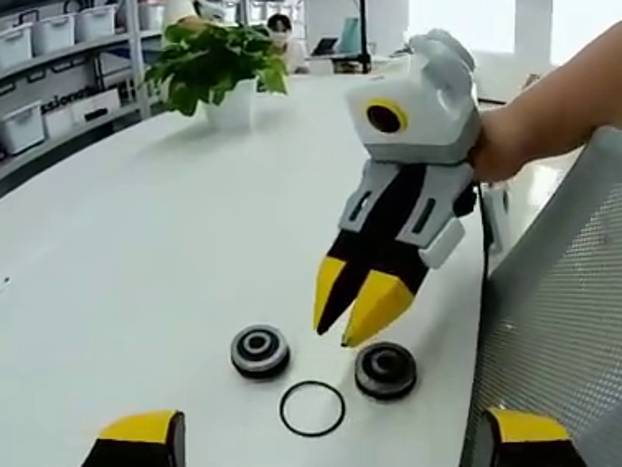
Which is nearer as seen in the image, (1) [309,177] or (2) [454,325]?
(2) [454,325]

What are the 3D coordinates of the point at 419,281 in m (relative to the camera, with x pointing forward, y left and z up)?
(0.199, -0.064, -0.028)

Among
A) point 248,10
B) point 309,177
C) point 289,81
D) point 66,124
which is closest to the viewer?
point 309,177

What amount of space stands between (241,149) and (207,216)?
0.292 metres

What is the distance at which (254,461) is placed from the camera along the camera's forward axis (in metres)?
0.185

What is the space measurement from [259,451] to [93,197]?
0.617 metres

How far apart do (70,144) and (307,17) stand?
3.845 metres

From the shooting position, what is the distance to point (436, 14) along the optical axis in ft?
13.215

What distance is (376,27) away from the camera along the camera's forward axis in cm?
445.7

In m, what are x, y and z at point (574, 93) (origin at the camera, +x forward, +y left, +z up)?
(0.207, -0.206, 0.119)

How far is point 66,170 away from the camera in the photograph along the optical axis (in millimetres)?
833

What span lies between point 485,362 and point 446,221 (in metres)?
0.152

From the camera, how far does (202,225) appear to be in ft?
1.462

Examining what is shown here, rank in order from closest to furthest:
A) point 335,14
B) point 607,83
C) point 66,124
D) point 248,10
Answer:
point 607,83 → point 66,124 → point 248,10 → point 335,14

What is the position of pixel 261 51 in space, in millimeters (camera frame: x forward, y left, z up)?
(749, 126, 428)

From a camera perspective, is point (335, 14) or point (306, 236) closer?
point (306, 236)

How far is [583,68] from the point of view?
0.657 ft

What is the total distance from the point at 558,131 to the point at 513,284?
14.4 centimetres

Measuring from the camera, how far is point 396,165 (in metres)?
0.239

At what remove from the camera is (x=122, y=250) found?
416 mm

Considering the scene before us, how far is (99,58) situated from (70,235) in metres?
2.574

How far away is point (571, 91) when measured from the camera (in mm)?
209

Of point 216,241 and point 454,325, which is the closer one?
point 454,325
